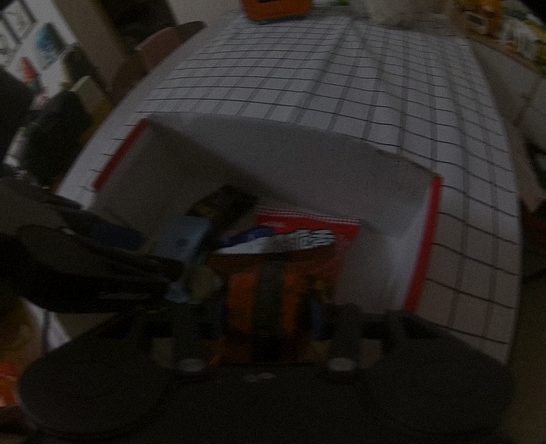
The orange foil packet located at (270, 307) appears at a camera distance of 107 millimeters.
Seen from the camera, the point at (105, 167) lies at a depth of 208 millimeters.
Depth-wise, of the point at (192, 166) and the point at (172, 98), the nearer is the point at (192, 166).
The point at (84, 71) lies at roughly 1287 millimeters from the camera.
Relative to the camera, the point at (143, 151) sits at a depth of 240 millimeters.
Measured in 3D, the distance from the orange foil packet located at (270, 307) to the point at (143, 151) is 225 millimeters.
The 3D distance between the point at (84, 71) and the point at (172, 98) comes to 1820 millimeters.
